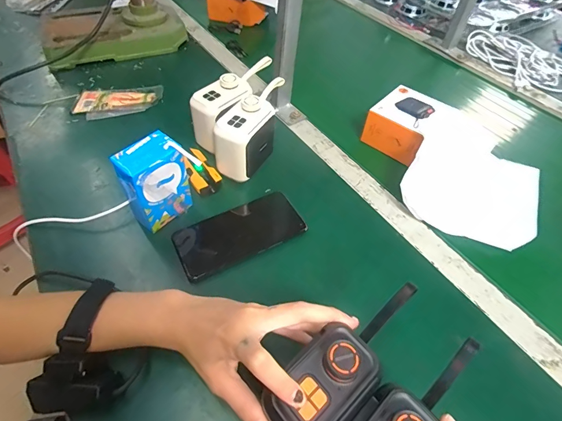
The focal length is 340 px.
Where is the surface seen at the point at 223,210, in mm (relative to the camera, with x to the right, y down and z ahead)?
(-77, -1, 450)

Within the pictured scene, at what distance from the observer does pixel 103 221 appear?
1.415 feet

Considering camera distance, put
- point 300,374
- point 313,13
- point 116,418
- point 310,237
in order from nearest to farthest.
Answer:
1. point 300,374
2. point 116,418
3. point 310,237
4. point 313,13

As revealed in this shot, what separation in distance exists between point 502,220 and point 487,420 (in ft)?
0.76

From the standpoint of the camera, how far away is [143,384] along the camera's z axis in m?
0.32

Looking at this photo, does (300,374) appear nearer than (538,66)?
Yes

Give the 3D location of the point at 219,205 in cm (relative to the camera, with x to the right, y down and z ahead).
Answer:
(-8.3, -0.7, 45.3)

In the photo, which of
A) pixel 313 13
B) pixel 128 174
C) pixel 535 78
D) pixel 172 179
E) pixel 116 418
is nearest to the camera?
pixel 116 418

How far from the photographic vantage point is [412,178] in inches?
17.61

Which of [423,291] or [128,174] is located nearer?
[128,174]

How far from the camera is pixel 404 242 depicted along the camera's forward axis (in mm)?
443

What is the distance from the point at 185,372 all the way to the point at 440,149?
40.2 cm

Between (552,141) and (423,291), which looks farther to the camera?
(552,141)

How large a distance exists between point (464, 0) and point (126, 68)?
2.319ft

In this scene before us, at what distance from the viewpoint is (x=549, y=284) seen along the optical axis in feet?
1.56

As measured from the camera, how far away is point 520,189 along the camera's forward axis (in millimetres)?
450

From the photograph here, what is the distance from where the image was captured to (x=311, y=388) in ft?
0.82

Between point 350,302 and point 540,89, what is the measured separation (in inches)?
24.37

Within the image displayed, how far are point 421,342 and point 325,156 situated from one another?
282mm

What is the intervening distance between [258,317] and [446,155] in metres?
0.34

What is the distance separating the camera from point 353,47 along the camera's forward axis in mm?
1091

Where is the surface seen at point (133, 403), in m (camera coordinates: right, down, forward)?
(-0.132, 0.170, 0.313)

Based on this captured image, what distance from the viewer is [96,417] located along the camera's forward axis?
0.30 meters
